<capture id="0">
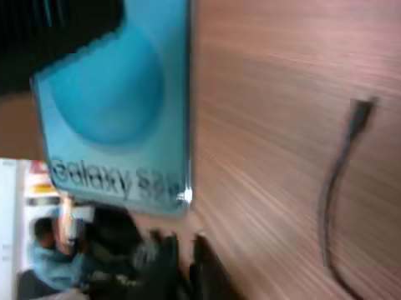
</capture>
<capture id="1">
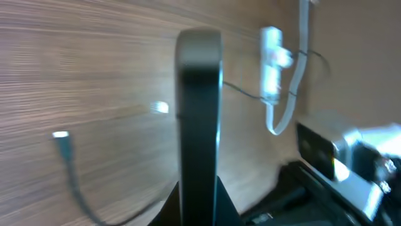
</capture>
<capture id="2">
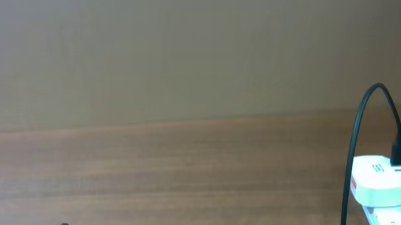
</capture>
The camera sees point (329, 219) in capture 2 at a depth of 341 millimeters.
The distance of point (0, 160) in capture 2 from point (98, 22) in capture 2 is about 297 millimeters.
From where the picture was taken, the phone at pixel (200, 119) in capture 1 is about 50 millimeters away.
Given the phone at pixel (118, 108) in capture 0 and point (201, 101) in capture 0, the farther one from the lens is point (201, 101) in capture 0.
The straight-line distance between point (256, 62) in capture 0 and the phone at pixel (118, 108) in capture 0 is 272 millimeters.
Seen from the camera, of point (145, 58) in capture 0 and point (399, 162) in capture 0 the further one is point (399, 162) in capture 0.
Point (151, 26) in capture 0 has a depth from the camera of 87 millimeters.
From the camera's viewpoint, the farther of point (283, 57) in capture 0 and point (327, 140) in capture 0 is point (283, 57) in capture 0.
